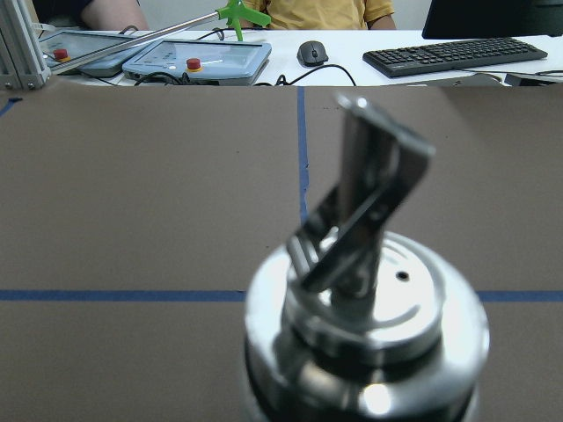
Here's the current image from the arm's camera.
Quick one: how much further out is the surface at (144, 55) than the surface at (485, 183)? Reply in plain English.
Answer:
52.7cm more distance.
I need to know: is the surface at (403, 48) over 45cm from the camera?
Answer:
yes
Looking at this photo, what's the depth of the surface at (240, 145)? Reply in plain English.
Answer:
I'd estimate 47.4cm.
